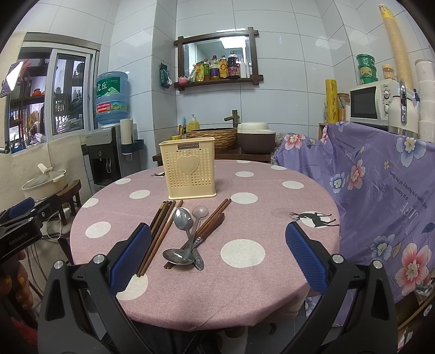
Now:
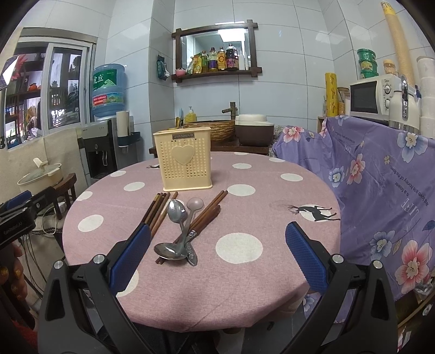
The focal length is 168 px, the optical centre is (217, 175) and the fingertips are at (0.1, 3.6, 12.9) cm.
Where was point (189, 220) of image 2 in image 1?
[195, 227]
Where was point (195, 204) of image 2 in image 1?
[200, 212]
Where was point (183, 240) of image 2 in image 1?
[190, 246]
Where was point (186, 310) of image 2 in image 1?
[194, 311]
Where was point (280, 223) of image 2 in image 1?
[281, 230]
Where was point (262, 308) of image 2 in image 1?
[264, 309]
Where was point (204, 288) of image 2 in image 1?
[210, 291]
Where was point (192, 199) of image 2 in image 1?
[197, 207]
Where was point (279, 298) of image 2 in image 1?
[280, 299]
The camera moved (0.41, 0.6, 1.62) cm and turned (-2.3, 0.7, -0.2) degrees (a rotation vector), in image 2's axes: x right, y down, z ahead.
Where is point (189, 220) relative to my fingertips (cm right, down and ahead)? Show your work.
Same point in image 1: (195, 227)
Lens distortion: small
Without the rotation = (195, 227) rotated by (2.3, -0.7, 0.2) degrees = (193, 220)
Parallax in x = 193 - 189 = 4 px, too small to triangulate
Depth by eye ≈ 29.8 cm
Right of the camera ≈ -5.2 cm
Down from the camera ≈ 8.2 cm
Offset = (right, down, depth) - fingertips = (-5.2, 8.2, 29.8) - (0.1, 3.6, 12.9) = (-5.3, 4.6, 16.9) cm
Between the fingers? no
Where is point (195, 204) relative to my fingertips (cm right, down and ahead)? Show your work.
Same point in image 1: (200, 212)
Lens distortion: small
Without the rotation = (200, 212) rotated by (2.3, -0.7, 0.2) degrees = (198, 205)
Parallax in x = 198 - 195 = 3 px, too small to triangulate
Depth by eye ≈ 34.2 cm
Right of the camera ≈ -4.7 cm
Down from the camera ≈ 6.0 cm
Offset = (right, down, depth) - fingertips = (-4.7, 6.0, 34.2) - (0.1, 3.6, 12.9) = (-4.8, 2.4, 21.3) cm
Between the fingers? no
